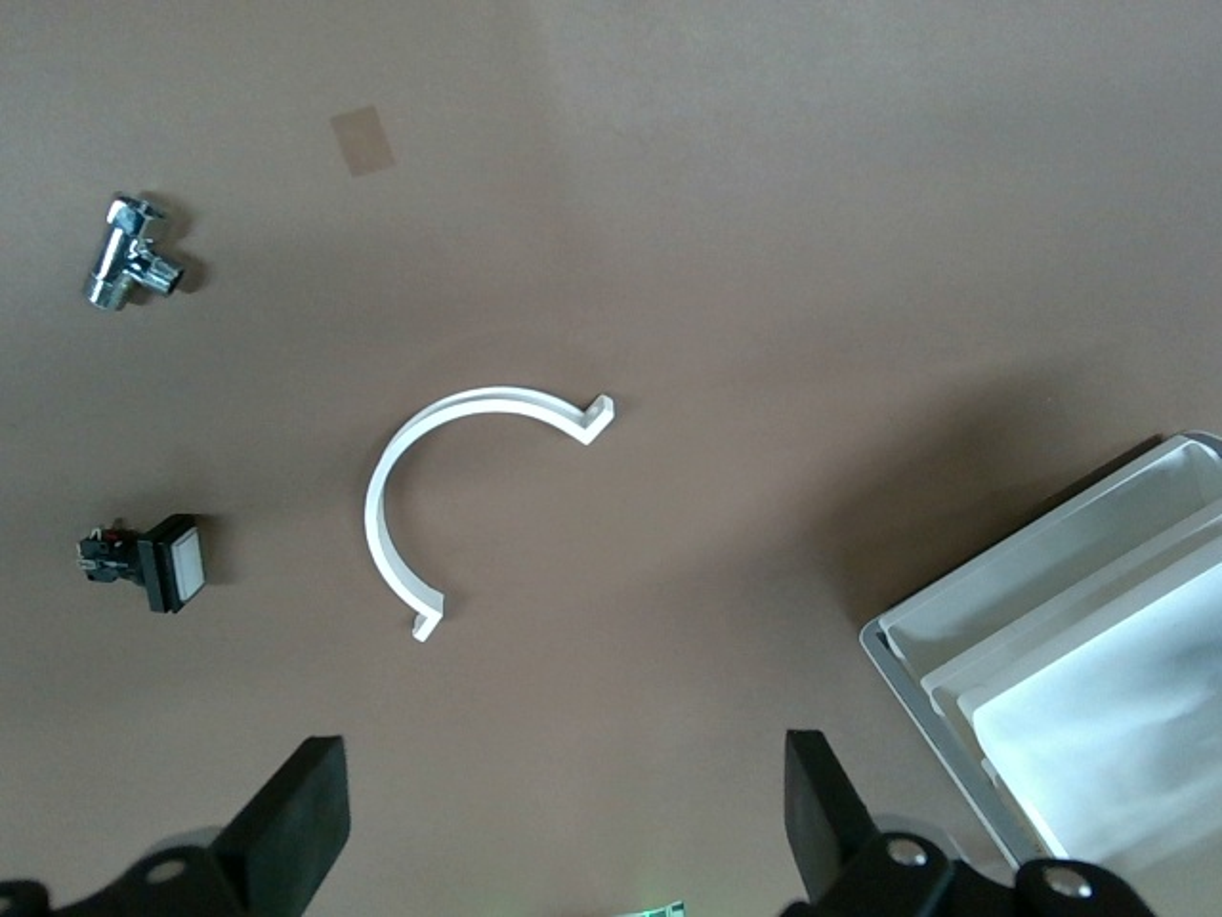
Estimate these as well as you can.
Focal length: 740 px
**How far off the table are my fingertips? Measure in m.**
0.298 metres

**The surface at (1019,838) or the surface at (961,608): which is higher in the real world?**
the surface at (1019,838)

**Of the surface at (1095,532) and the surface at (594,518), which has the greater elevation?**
the surface at (1095,532)

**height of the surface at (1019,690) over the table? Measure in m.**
0.142 metres

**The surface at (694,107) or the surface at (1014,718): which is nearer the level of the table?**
the surface at (694,107)

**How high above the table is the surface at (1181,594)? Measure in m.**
0.142 metres

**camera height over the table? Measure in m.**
0.424 metres

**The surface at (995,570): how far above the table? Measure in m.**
0.017 metres

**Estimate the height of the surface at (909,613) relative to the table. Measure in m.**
0.016 metres

